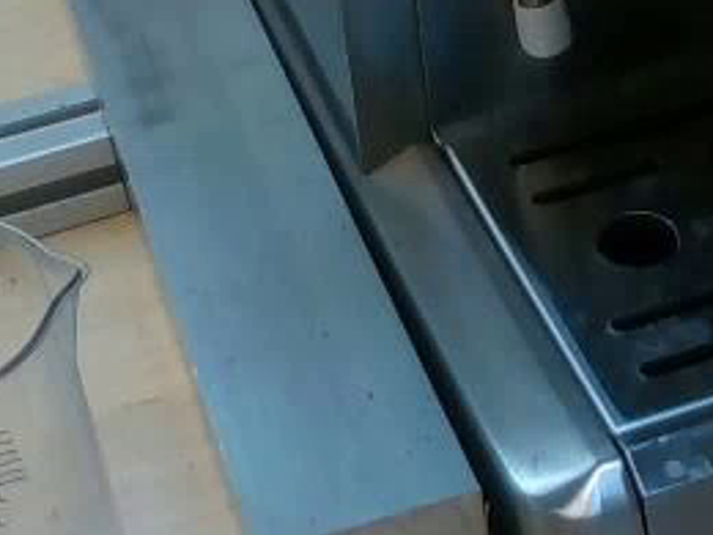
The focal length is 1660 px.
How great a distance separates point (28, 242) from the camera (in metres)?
0.326

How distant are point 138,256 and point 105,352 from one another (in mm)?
40

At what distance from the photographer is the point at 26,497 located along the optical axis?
0.326 m

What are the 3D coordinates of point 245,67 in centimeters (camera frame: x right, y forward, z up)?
(-3.1, 47.0, 5.5)

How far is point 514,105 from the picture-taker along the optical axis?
429mm

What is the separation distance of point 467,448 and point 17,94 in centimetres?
25.0

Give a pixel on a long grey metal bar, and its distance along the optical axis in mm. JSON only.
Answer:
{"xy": [275, 297], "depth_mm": 400}

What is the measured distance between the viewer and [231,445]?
14.45 inches

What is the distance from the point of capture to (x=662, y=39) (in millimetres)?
434

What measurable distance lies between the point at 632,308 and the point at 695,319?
1.4 centimetres

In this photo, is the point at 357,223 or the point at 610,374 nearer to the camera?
the point at 610,374

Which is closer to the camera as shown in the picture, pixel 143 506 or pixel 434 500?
pixel 434 500

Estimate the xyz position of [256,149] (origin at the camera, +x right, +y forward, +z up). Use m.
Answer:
(-0.026, 0.442, 0.031)

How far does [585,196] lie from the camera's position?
0.406 meters

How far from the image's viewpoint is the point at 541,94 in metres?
0.429

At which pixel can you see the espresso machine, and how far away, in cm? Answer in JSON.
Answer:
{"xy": [549, 470], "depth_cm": 34.8}

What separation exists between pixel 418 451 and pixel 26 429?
8.9 cm

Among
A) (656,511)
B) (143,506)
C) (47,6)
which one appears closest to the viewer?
(656,511)

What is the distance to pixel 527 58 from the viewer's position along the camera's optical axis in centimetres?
42.2
